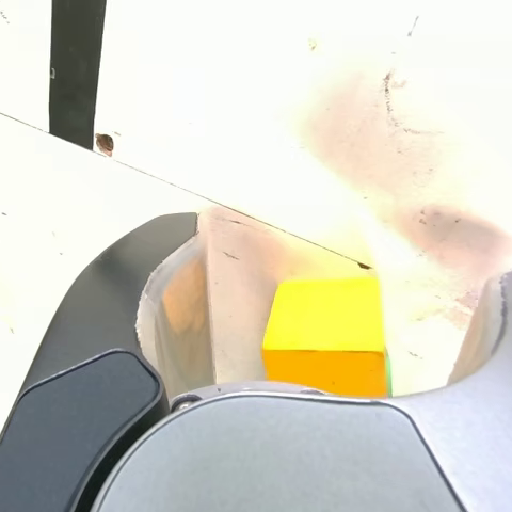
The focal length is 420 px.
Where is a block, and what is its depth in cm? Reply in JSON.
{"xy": [324, 336], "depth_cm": 14.0}
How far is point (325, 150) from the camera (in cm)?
14.1
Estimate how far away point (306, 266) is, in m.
0.168
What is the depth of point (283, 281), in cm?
17.5
